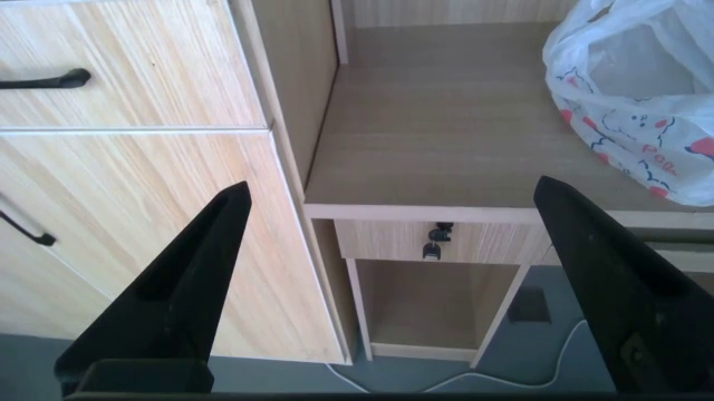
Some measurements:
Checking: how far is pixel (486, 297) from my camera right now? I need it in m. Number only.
0.805
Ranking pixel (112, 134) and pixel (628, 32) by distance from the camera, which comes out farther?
pixel (628, 32)
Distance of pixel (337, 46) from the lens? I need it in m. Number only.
0.639
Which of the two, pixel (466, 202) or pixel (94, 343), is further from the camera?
pixel (466, 202)
